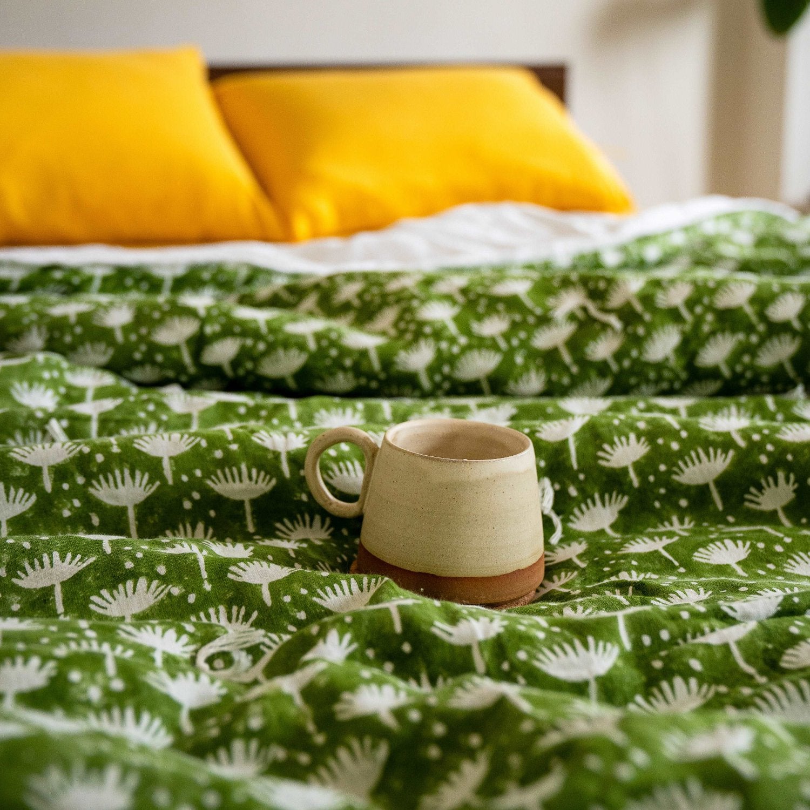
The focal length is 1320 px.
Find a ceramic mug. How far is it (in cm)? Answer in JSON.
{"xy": [444, 508], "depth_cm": 66.5}
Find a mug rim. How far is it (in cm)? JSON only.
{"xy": [459, 424], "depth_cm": 73.4}
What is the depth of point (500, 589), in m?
0.68
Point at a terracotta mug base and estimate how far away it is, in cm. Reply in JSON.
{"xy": [459, 586], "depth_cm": 67.4}
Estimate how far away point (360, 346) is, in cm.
95.8
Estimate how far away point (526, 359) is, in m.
0.98
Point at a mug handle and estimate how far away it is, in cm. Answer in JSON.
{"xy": [318, 478], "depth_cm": 72.9}
